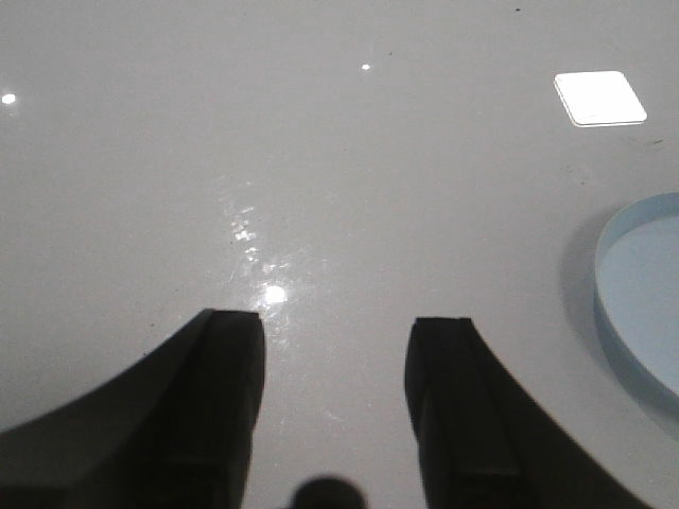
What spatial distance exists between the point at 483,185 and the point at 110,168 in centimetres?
31.2

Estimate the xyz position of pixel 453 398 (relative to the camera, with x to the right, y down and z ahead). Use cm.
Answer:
(1.9, 2.8, 8.7)

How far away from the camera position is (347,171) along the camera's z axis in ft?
1.44

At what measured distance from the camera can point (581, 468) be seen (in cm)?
7.2

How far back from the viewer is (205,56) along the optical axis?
0.53 m

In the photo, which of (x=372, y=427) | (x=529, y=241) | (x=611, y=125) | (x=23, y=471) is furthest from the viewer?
(x=611, y=125)

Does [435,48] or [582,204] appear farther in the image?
[435,48]

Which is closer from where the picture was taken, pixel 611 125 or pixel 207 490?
pixel 207 490

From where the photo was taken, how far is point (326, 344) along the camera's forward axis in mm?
346

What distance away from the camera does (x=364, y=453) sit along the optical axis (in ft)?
1.00

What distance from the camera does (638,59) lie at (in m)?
0.53

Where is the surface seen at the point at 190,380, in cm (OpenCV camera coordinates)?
(-2.6, 2.6, 9.1)

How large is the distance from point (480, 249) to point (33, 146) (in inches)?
15.23

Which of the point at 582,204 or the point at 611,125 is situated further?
the point at 611,125

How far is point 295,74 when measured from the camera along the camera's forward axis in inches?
20.32

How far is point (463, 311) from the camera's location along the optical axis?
0.36 meters

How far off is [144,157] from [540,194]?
13.10 inches

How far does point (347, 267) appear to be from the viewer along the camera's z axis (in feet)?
1.25

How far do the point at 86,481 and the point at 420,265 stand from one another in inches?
13.18

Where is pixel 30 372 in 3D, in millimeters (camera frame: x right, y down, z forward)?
(-198, 90, 334)

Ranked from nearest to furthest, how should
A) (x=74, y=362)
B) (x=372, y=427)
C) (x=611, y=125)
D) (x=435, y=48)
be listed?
(x=372, y=427)
(x=74, y=362)
(x=611, y=125)
(x=435, y=48)

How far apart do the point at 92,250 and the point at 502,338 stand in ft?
0.99
